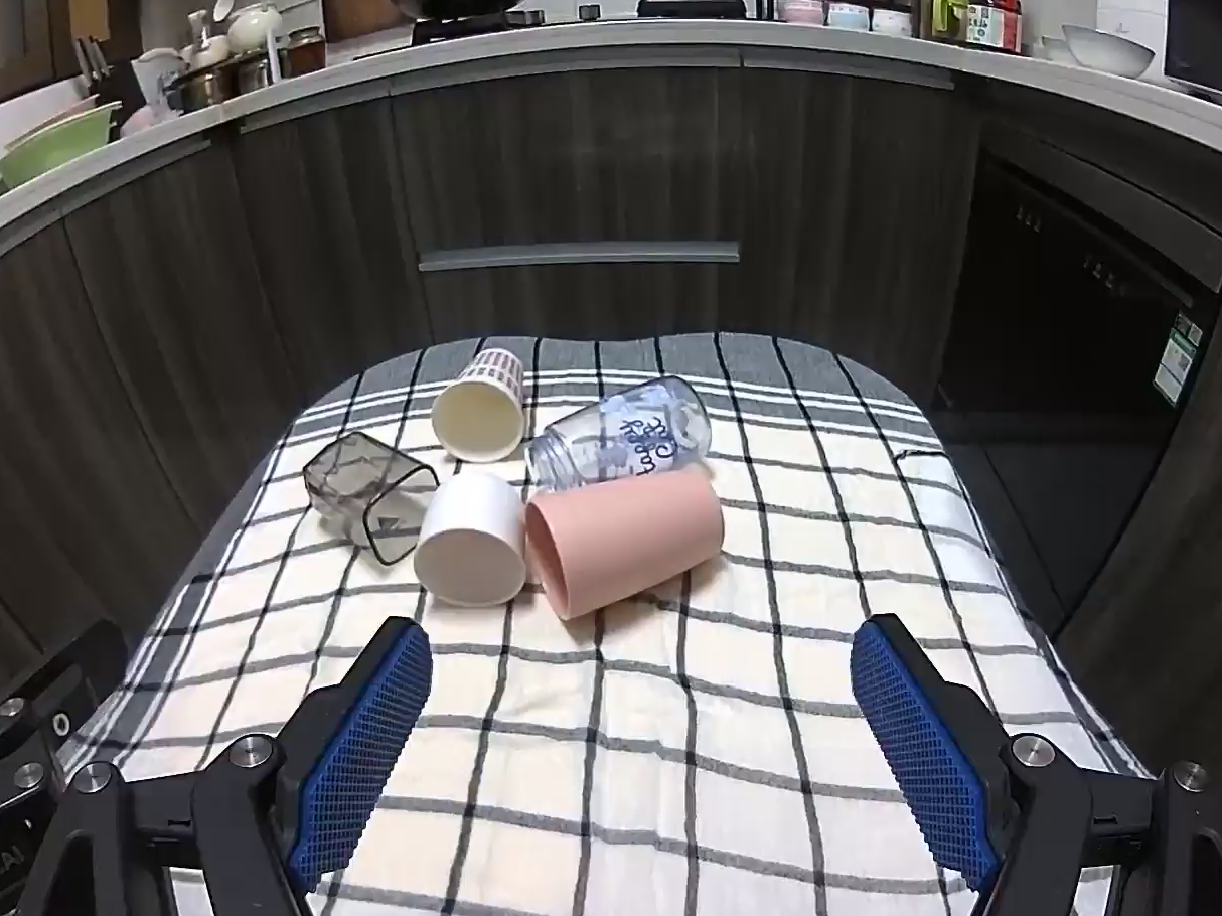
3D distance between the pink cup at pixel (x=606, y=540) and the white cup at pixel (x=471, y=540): 8 centimeters.
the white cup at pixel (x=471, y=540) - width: 6 centimeters.
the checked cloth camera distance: 25 centimeters.
